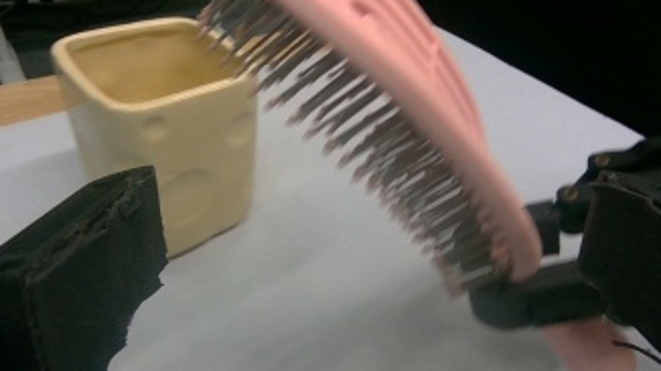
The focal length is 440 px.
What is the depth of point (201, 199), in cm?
24.3
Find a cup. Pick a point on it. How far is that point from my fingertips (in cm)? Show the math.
Where the fingertips would meet: at (367, 199), depth ≈ 11.4 cm
Cup: at (157, 120), depth ≈ 19.5 cm
Ahead = object depth - fingertip depth = 19.5 - 11.4 = 8.1 cm
Right of the fingertips ≈ -8.6 cm
Down from the fingertips ≈ -3.0 cm
Straight-line distance = √(ahead² + right² + down²) = √(8.1² + (-8.6)² + (-3.0)²) = 12.2 cm
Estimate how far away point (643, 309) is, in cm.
7.8
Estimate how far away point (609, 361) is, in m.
0.17
